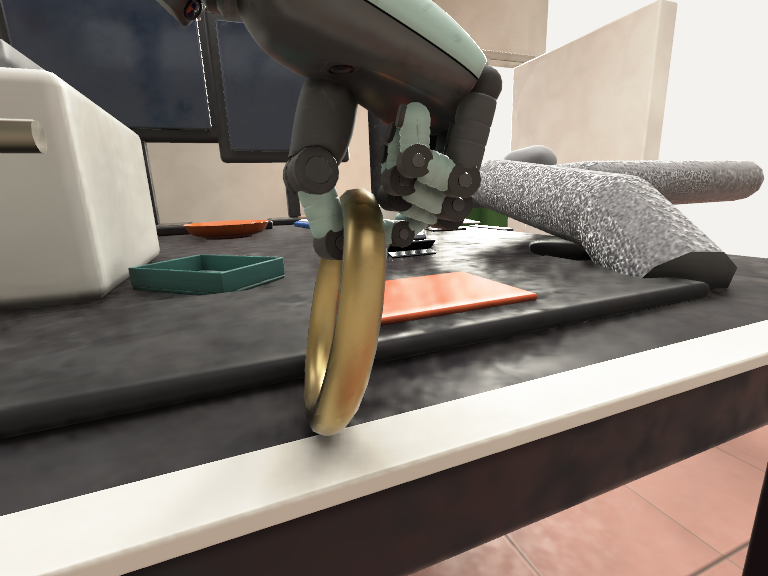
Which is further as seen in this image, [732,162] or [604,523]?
[604,523]

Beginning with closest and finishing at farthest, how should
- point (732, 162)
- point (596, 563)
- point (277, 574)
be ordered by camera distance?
1. point (277, 574)
2. point (732, 162)
3. point (596, 563)

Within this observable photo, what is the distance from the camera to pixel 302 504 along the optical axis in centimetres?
15.5

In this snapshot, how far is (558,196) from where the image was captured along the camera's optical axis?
618 millimetres

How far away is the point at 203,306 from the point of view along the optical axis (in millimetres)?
395

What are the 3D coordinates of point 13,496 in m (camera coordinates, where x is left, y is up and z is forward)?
(0.162, -0.091, 0.168)

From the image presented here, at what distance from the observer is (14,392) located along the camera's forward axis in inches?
8.84

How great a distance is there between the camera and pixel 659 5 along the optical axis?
2795mm

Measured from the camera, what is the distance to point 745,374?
281 millimetres

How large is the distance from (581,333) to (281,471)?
0.894ft

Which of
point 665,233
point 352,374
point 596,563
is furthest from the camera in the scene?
point 596,563

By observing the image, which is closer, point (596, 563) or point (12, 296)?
point (12, 296)

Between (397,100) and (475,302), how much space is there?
212mm

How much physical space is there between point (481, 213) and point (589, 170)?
5267 millimetres

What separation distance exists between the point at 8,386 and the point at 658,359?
1.374ft

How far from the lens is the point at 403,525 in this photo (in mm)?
190

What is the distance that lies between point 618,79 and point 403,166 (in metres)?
3.921

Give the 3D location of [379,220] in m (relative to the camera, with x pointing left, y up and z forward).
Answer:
(0.002, 0.029, 0.162)

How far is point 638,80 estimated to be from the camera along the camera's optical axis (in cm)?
299.2

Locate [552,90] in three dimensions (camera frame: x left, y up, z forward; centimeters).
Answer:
(-165.8, 194.3, 376.6)

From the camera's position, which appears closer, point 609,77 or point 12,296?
point 12,296

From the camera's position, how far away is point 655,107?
2.974 meters

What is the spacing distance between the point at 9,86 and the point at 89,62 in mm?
1497
